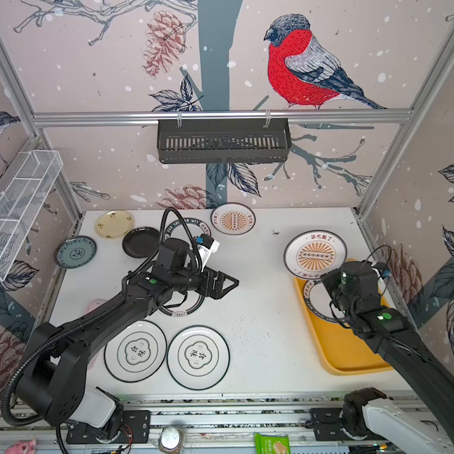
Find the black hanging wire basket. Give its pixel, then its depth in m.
(178, 141), 0.955 m
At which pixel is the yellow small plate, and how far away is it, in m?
(110, 223), 1.186 m
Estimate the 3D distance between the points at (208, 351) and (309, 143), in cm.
76.7
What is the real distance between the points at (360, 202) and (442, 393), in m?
0.912
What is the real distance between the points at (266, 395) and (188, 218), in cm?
66.7
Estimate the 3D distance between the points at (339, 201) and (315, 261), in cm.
47.4
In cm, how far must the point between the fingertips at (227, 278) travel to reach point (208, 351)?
23.0
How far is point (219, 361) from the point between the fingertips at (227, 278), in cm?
24.3
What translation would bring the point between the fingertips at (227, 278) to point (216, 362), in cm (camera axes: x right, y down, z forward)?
-2.9, 23.9, 3.3
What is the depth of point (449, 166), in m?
0.802
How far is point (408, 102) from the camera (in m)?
0.924
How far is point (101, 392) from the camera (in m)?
0.665
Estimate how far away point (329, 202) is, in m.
1.232
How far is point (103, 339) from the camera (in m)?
0.493
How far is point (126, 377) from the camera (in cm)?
81.0
